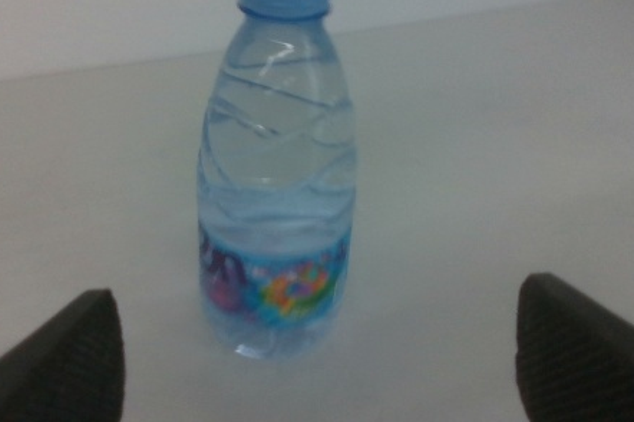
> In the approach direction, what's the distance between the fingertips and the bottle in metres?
Roughly 0.123 m
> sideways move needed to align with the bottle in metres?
Left 0.013 m
